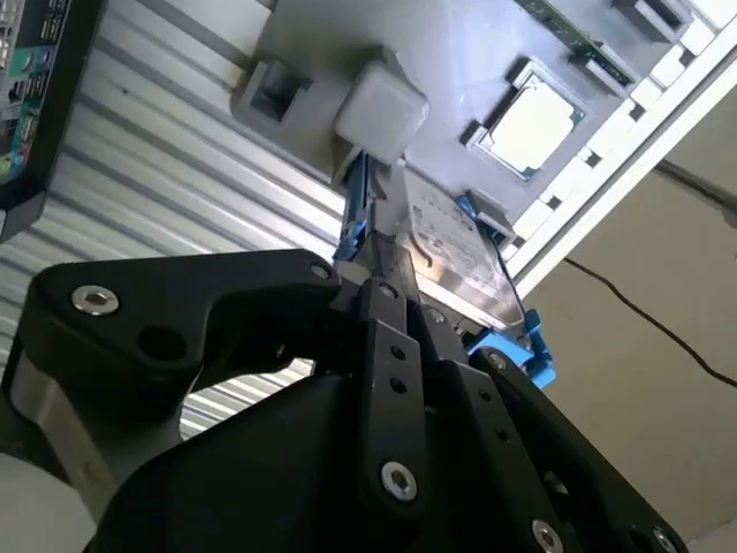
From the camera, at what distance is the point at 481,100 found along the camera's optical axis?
29.4 cm

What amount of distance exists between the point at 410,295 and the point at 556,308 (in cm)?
143.8

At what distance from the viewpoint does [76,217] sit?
0.344 m

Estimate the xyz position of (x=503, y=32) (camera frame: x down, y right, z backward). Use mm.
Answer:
(-146, 83, -272)

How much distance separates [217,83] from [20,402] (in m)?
0.267

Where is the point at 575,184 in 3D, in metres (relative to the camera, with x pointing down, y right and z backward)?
(-0.065, 0.152, -0.332)

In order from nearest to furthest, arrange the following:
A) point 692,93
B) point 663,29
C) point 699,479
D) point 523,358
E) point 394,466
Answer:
point 394,466, point 523,358, point 663,29, point 692,93, point 699,479

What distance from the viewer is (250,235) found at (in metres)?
0.354

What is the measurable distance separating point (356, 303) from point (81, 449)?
0.067 m

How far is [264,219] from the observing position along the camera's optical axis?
1.136 ft

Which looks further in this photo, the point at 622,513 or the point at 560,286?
the point at 560,286

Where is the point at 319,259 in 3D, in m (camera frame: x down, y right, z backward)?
(-0.004, -0.012, -0.115)

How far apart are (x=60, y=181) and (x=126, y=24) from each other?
0.126m

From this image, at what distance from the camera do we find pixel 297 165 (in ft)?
1.064

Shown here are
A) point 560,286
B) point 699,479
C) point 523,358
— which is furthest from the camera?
point 699,479

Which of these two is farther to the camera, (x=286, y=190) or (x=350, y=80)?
(x=286, y=190)

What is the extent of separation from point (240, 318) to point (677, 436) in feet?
7.327

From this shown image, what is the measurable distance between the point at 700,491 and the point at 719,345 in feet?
3.017

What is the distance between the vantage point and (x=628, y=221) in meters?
1.268

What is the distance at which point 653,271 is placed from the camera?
1365 millimetres

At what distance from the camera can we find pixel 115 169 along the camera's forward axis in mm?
325

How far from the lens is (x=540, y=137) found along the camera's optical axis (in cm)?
29.7
